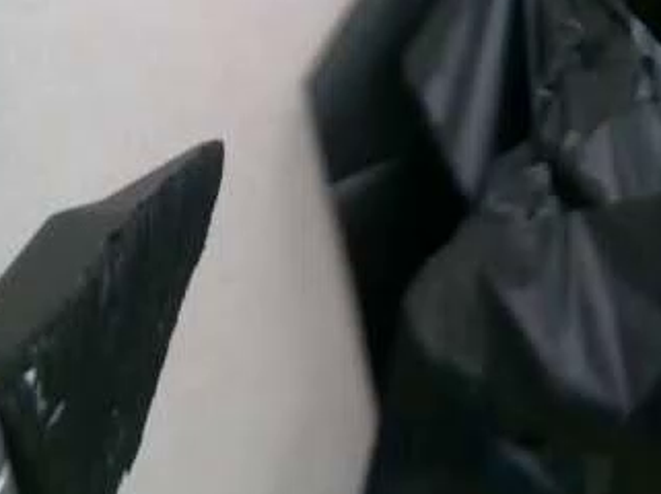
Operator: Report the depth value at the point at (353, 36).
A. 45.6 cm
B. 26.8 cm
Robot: B
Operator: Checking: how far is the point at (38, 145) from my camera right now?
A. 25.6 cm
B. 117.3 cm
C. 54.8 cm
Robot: A
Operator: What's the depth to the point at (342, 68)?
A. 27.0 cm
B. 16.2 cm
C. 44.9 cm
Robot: A
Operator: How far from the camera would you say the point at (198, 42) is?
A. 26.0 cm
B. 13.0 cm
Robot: A
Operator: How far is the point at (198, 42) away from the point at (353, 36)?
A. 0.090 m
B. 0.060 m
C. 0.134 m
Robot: B
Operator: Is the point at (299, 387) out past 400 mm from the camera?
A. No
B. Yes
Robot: A
